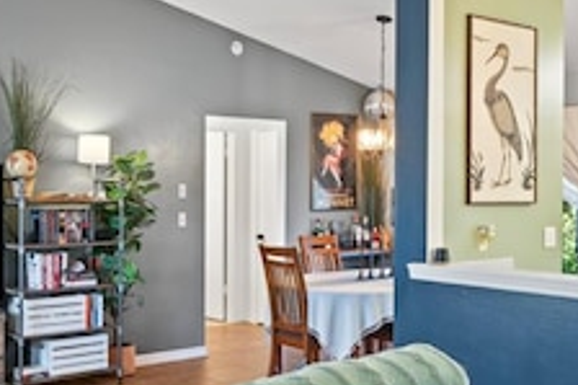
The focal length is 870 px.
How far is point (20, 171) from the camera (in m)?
5.816
